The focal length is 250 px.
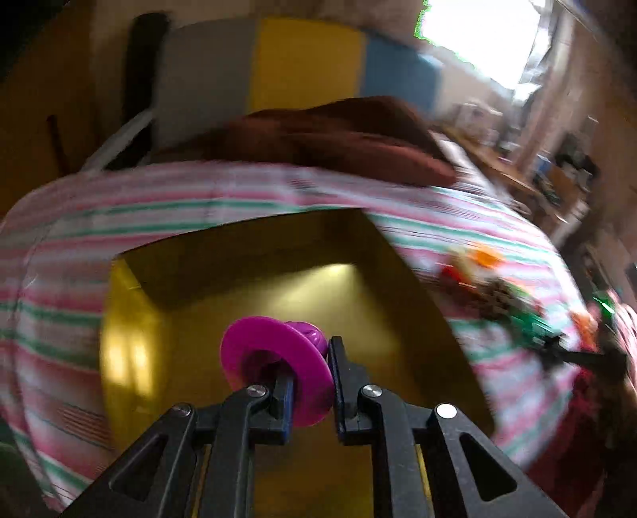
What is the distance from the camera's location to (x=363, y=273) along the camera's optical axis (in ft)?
0.902

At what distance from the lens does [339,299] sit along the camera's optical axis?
25.0 centimetres

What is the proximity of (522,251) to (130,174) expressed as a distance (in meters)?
0.845

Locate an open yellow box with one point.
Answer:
(131, 319)

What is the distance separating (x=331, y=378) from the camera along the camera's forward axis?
0.288ft

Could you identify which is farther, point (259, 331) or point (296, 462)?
point (296, 462)

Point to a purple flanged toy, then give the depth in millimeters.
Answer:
[275, 359], 96 millimeters

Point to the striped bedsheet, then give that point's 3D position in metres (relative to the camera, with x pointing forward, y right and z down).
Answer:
[159, 207], at (0.285, -0.215, -0.099)

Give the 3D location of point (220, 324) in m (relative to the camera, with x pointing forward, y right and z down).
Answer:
(0.213, -0.086, 0.043)

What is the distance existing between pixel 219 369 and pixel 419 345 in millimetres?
193

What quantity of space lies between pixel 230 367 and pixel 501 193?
135.5 cm

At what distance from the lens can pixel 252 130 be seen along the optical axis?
13.63 inches

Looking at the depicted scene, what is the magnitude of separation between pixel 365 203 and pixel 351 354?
0.241 meters

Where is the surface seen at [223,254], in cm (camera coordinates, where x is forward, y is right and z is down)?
(23.6, -9.1, -2.4)

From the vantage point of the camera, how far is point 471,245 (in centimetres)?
37.3

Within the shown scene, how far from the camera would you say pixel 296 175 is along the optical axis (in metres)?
0.373

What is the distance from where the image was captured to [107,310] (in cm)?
14.6

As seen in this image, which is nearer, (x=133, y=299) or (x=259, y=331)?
(x=259, y=331)

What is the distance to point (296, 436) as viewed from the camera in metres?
0.169

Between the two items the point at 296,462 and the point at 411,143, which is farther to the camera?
the point at 411,143
